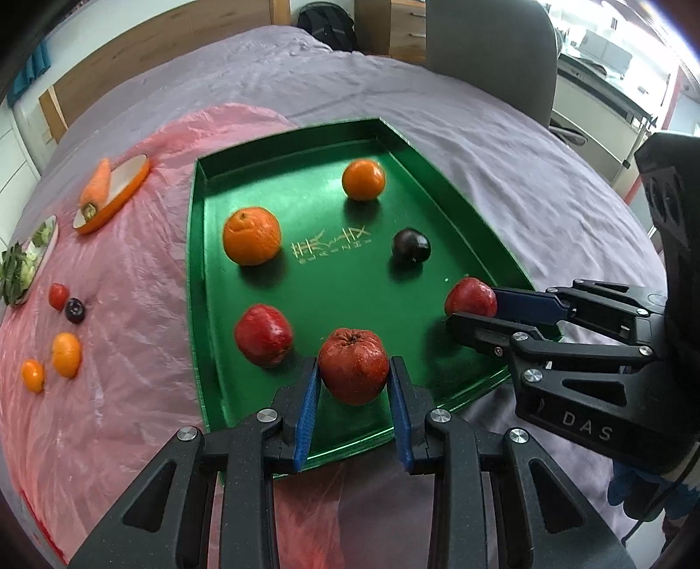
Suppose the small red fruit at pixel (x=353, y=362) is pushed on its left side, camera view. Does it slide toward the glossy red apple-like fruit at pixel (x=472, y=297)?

yes

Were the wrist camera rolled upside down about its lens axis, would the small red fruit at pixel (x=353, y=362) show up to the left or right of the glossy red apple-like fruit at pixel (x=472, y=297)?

right

